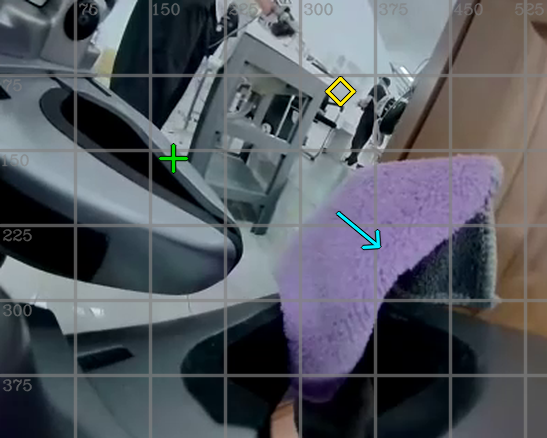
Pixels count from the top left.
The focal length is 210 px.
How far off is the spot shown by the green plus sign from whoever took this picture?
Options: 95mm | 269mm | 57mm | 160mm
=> 95mm
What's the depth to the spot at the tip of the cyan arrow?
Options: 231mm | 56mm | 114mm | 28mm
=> 56mm
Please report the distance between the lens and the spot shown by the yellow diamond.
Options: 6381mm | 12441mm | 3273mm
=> 3273mm
